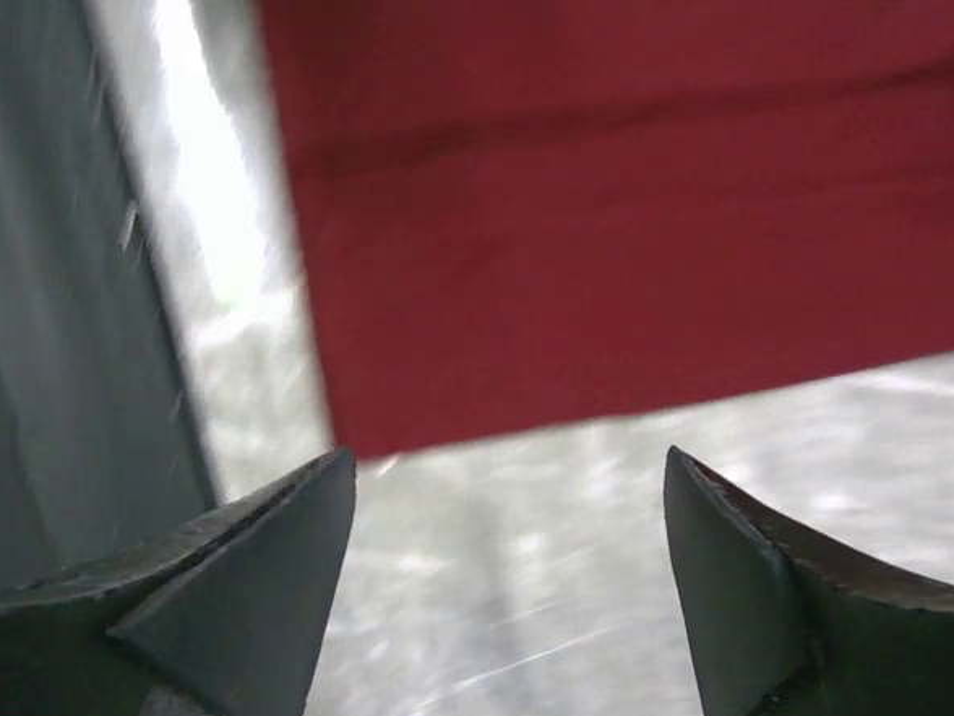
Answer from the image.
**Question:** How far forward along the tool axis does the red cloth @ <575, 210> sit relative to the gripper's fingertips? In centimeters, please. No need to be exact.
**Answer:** 18 cm.

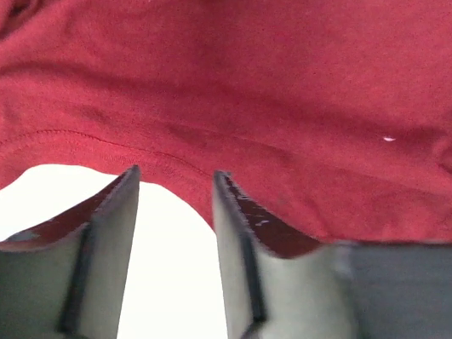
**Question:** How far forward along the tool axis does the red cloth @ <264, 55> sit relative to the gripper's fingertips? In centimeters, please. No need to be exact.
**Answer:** 6 cm.

